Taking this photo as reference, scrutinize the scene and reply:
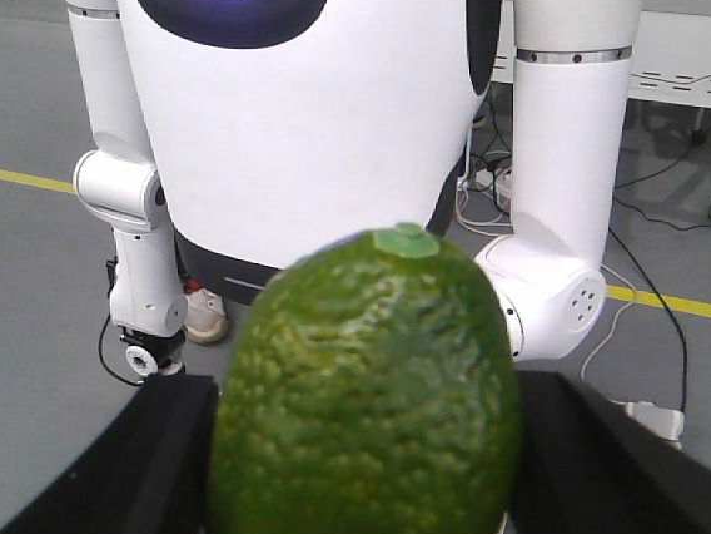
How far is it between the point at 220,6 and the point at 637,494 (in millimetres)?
422

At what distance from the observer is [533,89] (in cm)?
46.6

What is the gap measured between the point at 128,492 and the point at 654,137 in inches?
111.14

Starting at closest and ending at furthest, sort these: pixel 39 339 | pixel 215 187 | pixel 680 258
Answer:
pixel 215 187 < pixel 39 339 < pixel 680 258

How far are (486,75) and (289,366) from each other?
0.46 meters

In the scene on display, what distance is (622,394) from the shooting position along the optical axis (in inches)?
60.08

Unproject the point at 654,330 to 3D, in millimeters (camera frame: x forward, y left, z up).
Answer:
(1686, -808, -171)

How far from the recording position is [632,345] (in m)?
1.65

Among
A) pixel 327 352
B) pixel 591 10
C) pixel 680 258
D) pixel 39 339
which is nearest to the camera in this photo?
pixel 327 352

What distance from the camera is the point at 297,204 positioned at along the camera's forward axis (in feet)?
1.63

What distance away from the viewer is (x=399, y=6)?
0.41m

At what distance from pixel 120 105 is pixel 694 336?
5.159ft

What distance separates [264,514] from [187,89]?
0.43m

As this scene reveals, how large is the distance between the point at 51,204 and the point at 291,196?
2122 millimetres

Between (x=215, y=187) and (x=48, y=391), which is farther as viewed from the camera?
(x=48, y=391)

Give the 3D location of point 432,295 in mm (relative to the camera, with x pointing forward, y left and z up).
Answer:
(97, -12, -4)

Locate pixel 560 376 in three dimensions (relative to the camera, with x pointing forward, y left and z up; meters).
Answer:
(0.114, -0.038, -0.020)

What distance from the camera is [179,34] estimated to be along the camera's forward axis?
1.470ft

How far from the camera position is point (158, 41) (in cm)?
46.2

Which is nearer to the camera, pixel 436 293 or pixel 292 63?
pixel 436 293

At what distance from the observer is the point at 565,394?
10.7cm

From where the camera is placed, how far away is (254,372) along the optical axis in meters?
0.10

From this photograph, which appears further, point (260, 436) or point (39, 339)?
point (39, 339)
